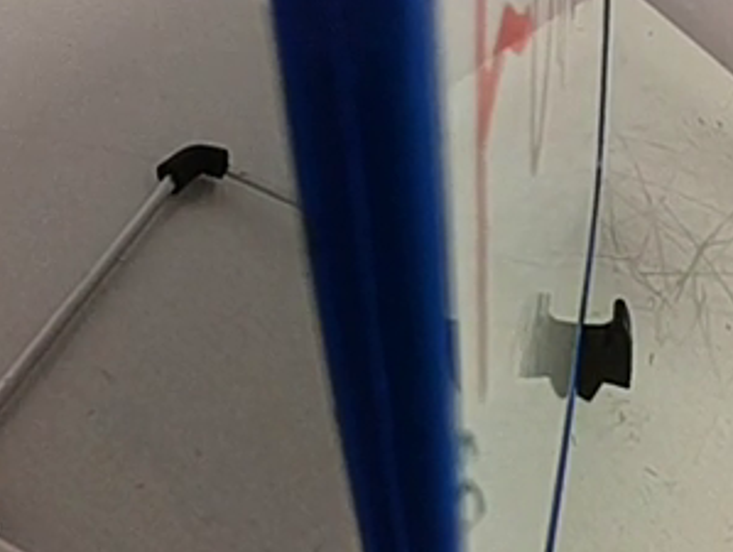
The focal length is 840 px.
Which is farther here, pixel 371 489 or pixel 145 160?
pixel 145 160

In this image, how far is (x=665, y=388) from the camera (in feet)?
1.049

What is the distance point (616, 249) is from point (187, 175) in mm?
201

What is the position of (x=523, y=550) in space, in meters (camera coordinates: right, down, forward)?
(0.045, 0.081, 0.234)

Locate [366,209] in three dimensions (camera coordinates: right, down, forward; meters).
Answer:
(0.000, -0.003, 0.037)

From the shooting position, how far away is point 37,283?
0.743ft

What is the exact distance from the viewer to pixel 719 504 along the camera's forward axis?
0.943ft

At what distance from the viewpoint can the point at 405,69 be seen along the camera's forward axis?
1.36 inches

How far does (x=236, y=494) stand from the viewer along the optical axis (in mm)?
210

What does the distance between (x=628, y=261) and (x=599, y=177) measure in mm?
59

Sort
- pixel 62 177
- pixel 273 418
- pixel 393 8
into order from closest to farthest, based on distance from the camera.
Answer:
1. pixel 393 8
2. pixel 273 418
3. pixel 62 177

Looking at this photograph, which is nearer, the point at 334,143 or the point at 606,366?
the point at 334,143

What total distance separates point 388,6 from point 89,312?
21.0cm

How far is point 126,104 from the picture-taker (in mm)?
292

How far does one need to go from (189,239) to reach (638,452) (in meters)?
0.174

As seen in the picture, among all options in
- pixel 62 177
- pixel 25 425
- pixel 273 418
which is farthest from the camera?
pixel 62 177

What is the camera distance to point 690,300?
0.372 m

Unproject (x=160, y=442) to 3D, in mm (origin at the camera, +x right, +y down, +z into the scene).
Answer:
(-54, 43, 211)

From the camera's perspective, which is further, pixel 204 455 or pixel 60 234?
pixel 60 234

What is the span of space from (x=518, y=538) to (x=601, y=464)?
0.181 feet

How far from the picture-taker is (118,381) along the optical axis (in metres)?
0.218

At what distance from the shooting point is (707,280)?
39.3cm

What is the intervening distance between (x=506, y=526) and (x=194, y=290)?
0.117 meters
